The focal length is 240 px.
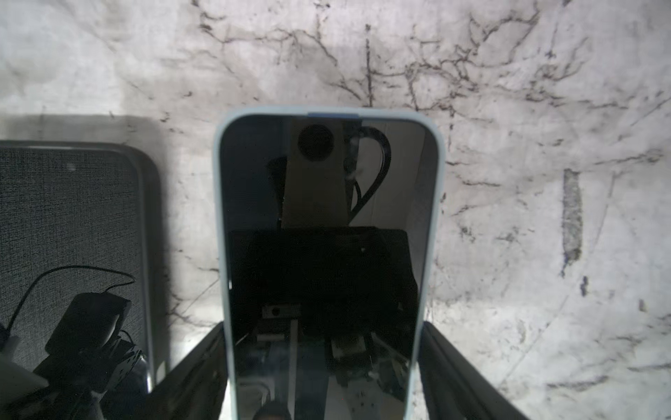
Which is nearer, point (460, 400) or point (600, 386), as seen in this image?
point (460, 400)

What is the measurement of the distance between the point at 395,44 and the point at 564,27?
7.4 cm

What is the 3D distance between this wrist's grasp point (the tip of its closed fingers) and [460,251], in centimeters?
7.1

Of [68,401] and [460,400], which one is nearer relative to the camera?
[460,400]

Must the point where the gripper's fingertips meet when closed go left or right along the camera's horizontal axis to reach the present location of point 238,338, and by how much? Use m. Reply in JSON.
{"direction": "left", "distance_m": 0.032}

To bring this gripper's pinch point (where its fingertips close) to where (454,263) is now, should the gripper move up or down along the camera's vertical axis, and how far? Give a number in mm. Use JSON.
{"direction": "up", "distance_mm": 24}

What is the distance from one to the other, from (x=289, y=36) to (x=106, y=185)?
9.2cm

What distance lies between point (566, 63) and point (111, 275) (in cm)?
21.0

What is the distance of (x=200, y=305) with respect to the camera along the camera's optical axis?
0.107 metres

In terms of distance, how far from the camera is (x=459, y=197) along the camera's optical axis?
4.19 inches

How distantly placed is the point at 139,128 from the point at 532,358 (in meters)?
0.207

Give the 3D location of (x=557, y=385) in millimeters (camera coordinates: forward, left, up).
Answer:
(114, -113, -84)

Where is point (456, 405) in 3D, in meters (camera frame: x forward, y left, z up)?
(0.072, -0.040, -0.058)

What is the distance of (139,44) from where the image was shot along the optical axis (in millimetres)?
99

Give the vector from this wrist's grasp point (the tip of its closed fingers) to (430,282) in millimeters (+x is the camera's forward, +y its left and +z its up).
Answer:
(15, -49, 16)

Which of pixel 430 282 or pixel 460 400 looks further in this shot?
pixel 430 282

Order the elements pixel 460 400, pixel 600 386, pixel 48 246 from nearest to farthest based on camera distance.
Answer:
pixel 460 400, pixel 48 246, pixel 600 386

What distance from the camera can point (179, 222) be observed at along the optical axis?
104 millimetres

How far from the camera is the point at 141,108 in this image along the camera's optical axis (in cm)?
10.1

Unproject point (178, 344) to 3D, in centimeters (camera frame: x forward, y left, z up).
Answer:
(10.8, 6.8, -6.2)

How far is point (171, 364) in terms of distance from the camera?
109 millimetres

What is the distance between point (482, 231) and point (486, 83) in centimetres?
6.2

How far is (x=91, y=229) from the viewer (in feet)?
0.297

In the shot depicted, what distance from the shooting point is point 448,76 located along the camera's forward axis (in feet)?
0.336

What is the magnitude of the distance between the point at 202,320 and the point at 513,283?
146 millimetres

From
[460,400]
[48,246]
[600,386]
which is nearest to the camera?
[460,400]

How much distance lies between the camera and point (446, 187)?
10.6 centimetres
